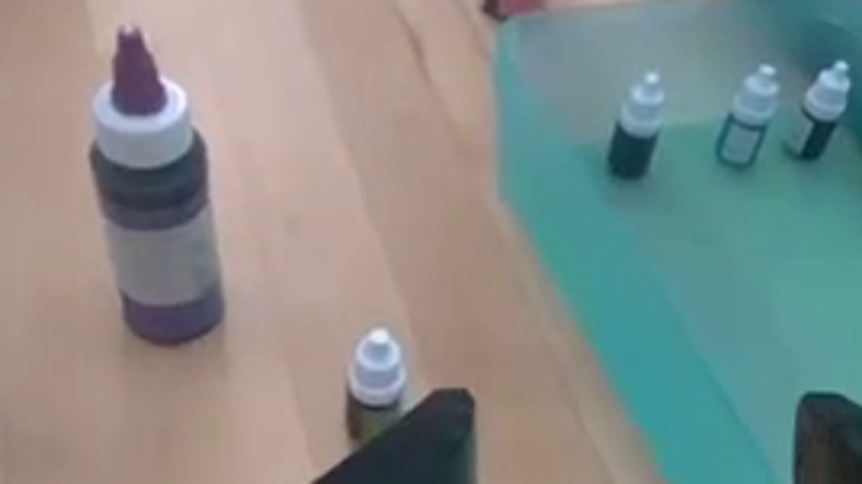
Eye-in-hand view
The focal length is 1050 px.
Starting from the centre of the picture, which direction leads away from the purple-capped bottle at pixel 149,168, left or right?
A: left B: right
B
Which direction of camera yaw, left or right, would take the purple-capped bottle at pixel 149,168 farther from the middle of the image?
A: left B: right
B
